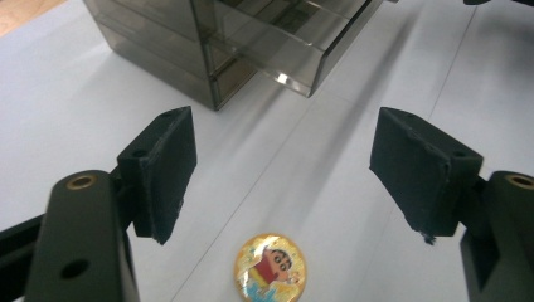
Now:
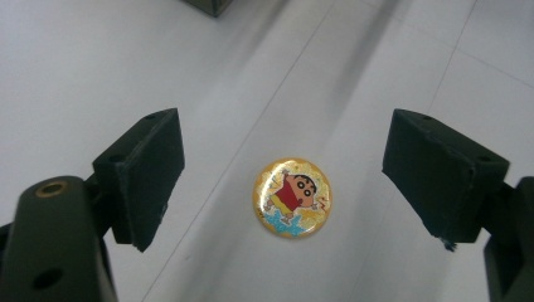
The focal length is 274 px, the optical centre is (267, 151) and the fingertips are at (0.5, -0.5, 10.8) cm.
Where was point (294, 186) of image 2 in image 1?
[271, 260]
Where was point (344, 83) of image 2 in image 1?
[322, 166]
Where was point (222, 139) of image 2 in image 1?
[212, 214]
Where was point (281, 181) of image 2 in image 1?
[260, 255]
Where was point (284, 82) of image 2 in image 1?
[269, 165]
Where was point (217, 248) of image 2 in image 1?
out of view
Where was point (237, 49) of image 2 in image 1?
[232, 137]
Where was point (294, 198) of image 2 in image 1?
[270, 271]
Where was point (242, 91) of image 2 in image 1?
[233, 172]
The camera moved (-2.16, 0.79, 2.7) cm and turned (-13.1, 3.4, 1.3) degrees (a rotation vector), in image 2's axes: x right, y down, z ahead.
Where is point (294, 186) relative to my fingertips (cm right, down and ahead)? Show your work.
In image 1: (271, 260)
Lens distortion: small
With the camera's turn undone = (271, 260) rotated by (13.1, -3.4, -1.3) degrees = (257, 193)
Disparity in x = 257 - 294 = -37 px
Pixels from centre = 257 - 267 = -10 px
Depth = (focal length * move right - pixels from centre * move ahead) / disparity = (274 * (-2.16) - (-10) * 2.7) / (-37) = (-591.84 - (-27)) / (-37) = -564.84 / (-37) = 15.3 cm
Right of the camera = (x - centre x) * depth / focal length = (294 - 267) * 15.3 / 274 = 1.5 cm
Down from the camera = (y - centre y) * depth / focal length = (186 - 151) * 15.3 / 274 = 2.0 cm
From the fingertips = (right, down, depth) - fingertips = (1.5, 2.0, 15.3) - (0.5, -0.5, 10.8) = (1.0, 2.5, 4.5) cm
Is that point where the fingertips would close? no
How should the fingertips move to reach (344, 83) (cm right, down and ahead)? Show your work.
In image 1: (322, 166)
Lens distortion: small
With the camera's turn undone = (322, 166) rotated by (13.1, -3.4, -1.3) degrees = (305, 102)
Disparity in x = 305 - 344 = -39 px
Pixels from centre = 305 - 267 = 38 px
Depth = (focal length * move right - pixels from centre * move ahead) / disparity = (274 * (-2.16) - 38 * 2.7) / (-39) = (-591.84 - 102.6) / (-39) = -694.44 / (-39) = 17.8 cm
Right of the camera = (x - centre x) * depth / focal length = (344 - 267) * 17.8 / 274 = 5.0 cm
Down from the camera = (y - centre y) * depth / focal length = (83 - 151) * 17.8 / 274 = -4.4 cm
From the fingertips = (right, down, depth) - fingertips = (5.0, -4.4, 17.8) - (0.5, -0.5, 10.8) = (4.5, -3.9, 7.0) cm
Is that point where the fingertips would close? no
